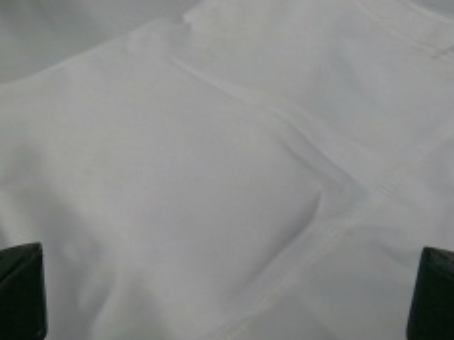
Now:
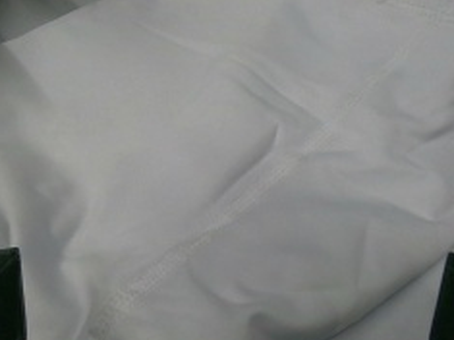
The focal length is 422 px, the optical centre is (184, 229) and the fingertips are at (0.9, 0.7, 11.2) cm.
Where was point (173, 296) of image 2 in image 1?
out of view
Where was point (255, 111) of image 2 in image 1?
[296, 173]
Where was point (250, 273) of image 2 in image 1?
out of view
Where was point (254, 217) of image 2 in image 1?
[294, 301]
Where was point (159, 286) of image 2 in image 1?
out of view
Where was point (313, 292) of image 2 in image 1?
out of view
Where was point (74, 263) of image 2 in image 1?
out of view
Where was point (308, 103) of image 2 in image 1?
[353, 168]
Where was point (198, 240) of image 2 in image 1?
[235, 329]
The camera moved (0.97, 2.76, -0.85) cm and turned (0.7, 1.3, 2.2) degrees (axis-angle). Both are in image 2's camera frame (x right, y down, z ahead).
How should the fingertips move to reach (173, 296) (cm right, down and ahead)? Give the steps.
In image 1: out of view, so can't triangulate
Depth ~ 12.5 cm
Right of the camera = (x - centre x) * depth / focal length = (173 - 184) * 12.5 / 422 = -0.3 cm
Down from the camera = (y - centre y) * depth / focal length = (296 - 229) * 12.5 / 422 = 2.0 cm
From the fingertips = (right, down, depth) - fingertips = (-0.3, 2.0, 12.5) - (0.9, 0.7, 11.2) = (-1.2, 1.3, 1.3) cm
Is that point where the fingertips would close? maybe
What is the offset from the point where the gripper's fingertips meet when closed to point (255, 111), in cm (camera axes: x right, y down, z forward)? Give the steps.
In image 1: (296, 173)
Lens distortion: small
With the camera's turn undone = (296, 173) rotated by (-0.7, -1.3, -2.2) degrees = (284, 174)
Disparity in y = 174 - 111 = 63 px
Pixels from centre = 174 - 229 = -55 px
Depth = (focal length * move down - pixels from centre * move ahead) / disparity = (422 * 2.76 - (-55) * (-0.85)) / 63 = (1164.72 - 46.75) / 63 = 1117.97 / 63 = 17.7 cm
Right of the camera = (x - centre x) * depth / focal length = (255 - 184) * 17.7 / 422 = 3.0 cm
Down from the camera = (y - centre y) * depth / focal length = (111 - 229) * 17.7 / 422 = -4.9 cm
From the fingertips = (right, down, depth) - fingertips = (3.0, -4.9, 17.7) - (0.9, 0.7, 11.2) = (2.1, -5.6, 6.5) cm
Is that point where the fingertips would close? no
